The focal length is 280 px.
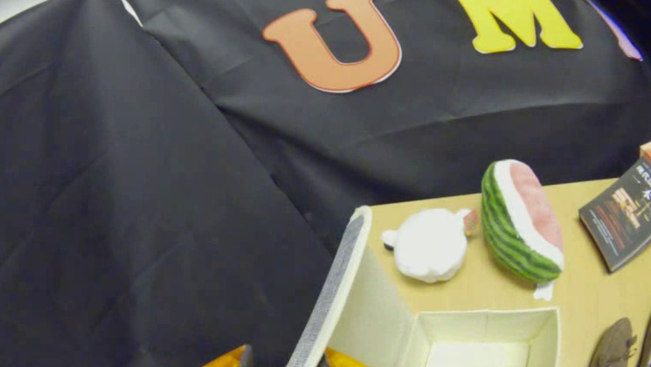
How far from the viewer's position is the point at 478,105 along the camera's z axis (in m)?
0.61

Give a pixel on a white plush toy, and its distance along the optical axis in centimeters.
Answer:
(430, 244), 48.0 centimeters

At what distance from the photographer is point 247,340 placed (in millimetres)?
844

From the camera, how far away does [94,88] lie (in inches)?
20.40

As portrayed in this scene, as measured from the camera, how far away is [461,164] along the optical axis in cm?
73.1

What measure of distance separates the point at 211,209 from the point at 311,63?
1.864 feet

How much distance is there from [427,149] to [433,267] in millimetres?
410

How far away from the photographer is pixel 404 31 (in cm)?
56.2

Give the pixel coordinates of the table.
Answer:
(600,289)

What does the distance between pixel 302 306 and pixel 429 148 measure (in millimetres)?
856

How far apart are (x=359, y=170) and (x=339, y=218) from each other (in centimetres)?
26.4

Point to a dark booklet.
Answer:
(630, 211)

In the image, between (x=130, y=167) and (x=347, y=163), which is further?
(x=347, y=163)

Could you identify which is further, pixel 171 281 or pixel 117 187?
pixel 171 281

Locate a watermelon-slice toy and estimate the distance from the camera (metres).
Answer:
(522,220), 0.386 metres

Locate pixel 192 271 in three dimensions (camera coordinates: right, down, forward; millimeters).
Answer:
(-398, 296, 728)

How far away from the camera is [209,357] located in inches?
28.31

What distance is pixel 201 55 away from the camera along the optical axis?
2.333ft

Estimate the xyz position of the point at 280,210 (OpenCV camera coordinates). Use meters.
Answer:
(-0.159, 0.108, 0.978)

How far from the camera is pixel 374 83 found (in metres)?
0.68

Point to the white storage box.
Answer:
(471,363)

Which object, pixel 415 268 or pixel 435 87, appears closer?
pixel 415 268
